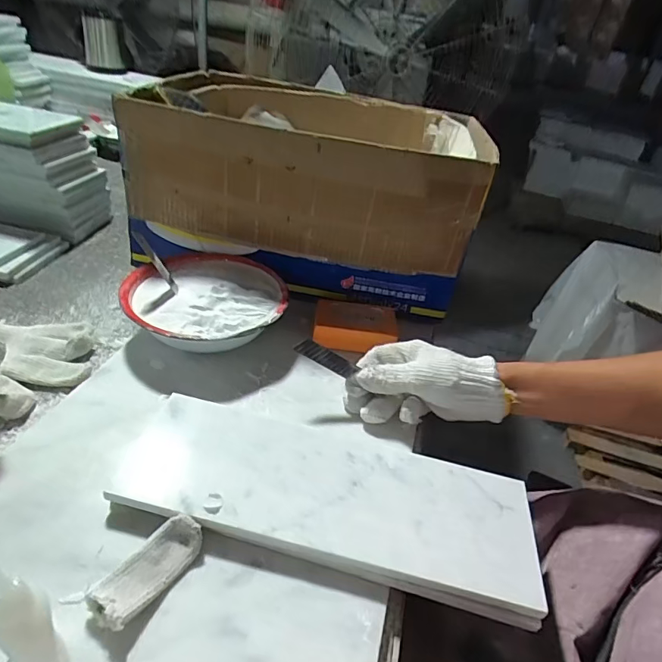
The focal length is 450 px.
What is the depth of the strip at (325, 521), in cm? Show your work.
Opposite edges: (119, 455), (542, 585)
Actual size ≈ 33.9 cm
Size in pixels = √((542 − 119)² + (585 − 455)²) = 443 px
Depth = focal length × actual size ÷ size in pixels = 450 × 33.9 ÷ 443 = 34.4 cm
